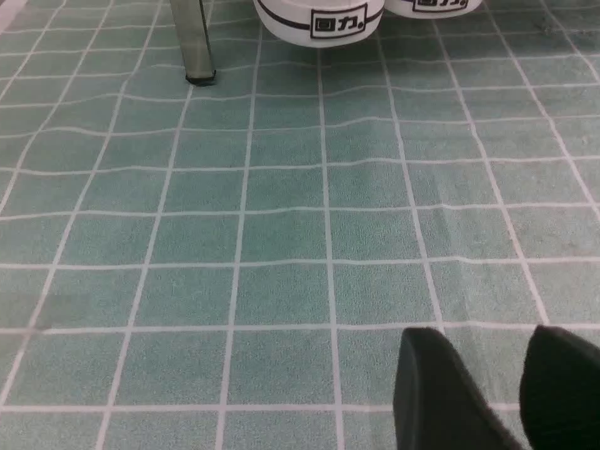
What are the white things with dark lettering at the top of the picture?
Shoes, seen toe-first

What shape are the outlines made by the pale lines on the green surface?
Squares

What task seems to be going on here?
Unclear; the gripper isn't holding anything visible

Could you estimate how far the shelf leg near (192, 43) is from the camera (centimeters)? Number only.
39.4

